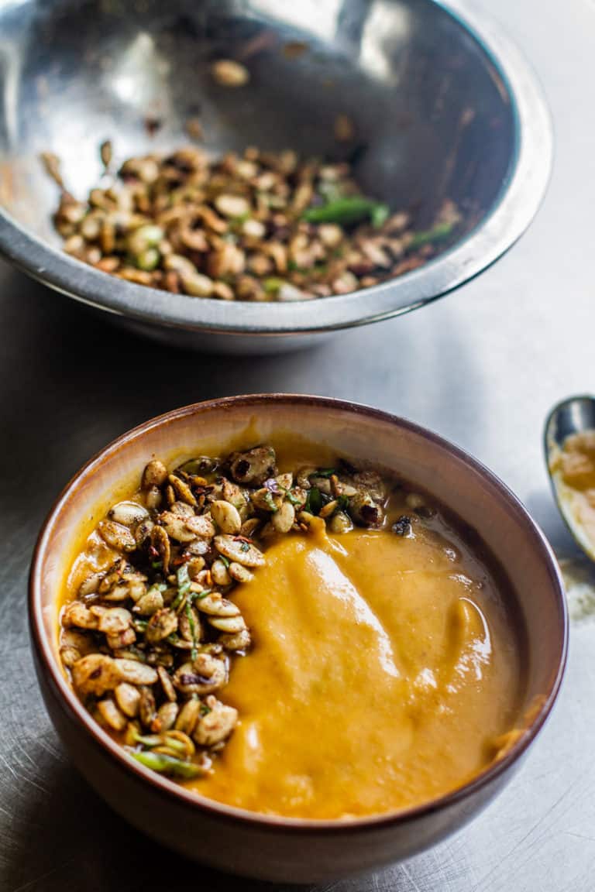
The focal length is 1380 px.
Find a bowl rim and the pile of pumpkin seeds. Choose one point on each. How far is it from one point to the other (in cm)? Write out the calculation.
Bowl rim: at (224, 808), depth ≈ 32.7 cm
Pile of pumpkin seeds: at (242, 227), depth ≈ 59.0 cm
Offset in the image plane ≈ 18.0 cm
Depth offset = 59.0 - 32.7 = 26.3 cm
Straight-line distance = √(offset in the image plane² + depth offset²) = √(18.0² + 26.3²) = 31.9 cm
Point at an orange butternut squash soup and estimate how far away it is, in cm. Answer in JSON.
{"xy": [295, 634], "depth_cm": 37.2}
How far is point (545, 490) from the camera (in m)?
0.51
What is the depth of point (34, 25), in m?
0.59
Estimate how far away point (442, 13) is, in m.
0.61
